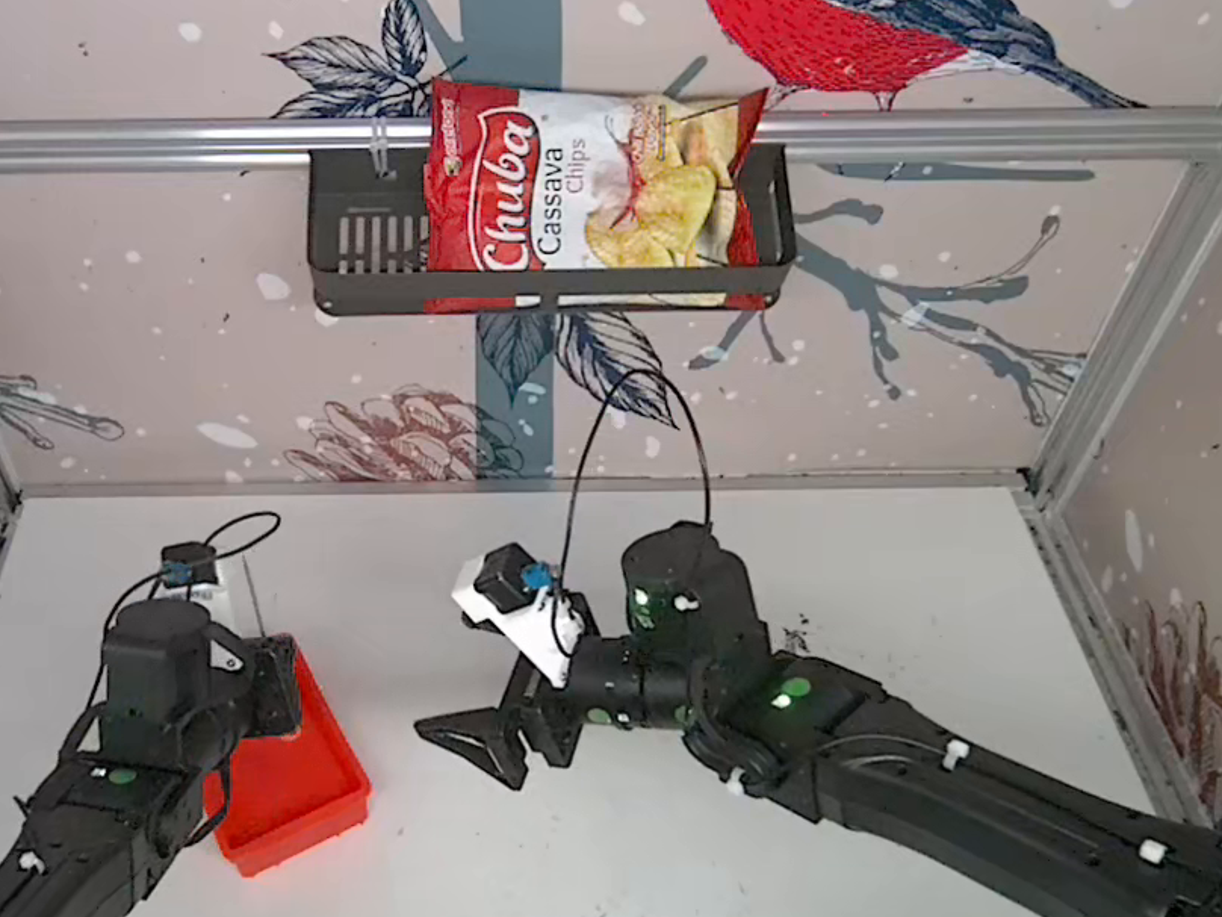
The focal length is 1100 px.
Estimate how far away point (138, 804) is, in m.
0.636
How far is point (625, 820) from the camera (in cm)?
96.9
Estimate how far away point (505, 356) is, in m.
1.158
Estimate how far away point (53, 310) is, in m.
1.110
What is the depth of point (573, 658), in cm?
69.4
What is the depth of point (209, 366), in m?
1.153
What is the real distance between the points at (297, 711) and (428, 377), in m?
0.508
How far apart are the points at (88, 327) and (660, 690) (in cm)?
74.3
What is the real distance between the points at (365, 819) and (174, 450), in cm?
51.2
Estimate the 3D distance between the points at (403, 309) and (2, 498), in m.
0.583
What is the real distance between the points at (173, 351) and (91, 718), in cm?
58.5
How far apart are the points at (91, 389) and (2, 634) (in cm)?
27.5
